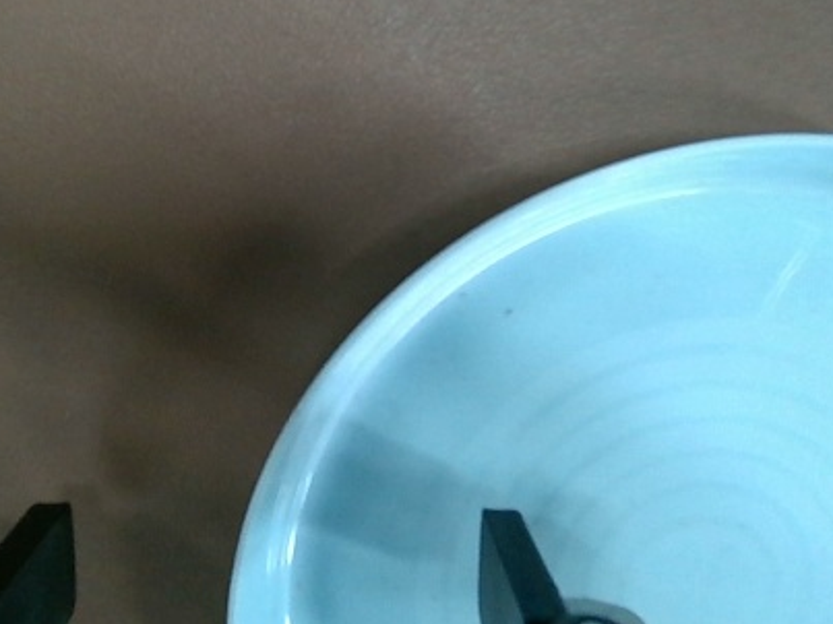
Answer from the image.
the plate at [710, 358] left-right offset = right by 0.081 m
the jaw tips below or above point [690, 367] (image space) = below
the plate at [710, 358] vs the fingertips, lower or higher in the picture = higher
